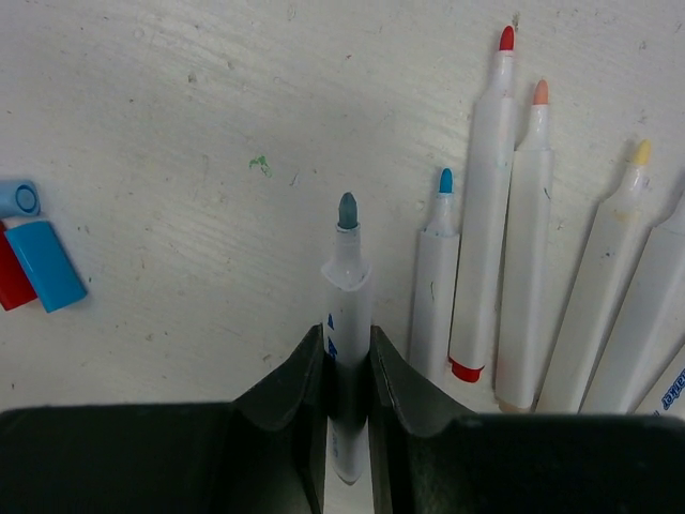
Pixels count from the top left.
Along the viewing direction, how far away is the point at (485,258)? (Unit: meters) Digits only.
0.14
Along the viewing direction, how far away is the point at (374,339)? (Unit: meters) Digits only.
0.13
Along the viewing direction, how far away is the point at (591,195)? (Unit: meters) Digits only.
0.14
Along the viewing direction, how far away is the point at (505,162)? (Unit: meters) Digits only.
0.13
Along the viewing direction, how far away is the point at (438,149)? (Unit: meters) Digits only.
0.13
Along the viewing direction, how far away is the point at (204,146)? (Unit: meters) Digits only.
0.14
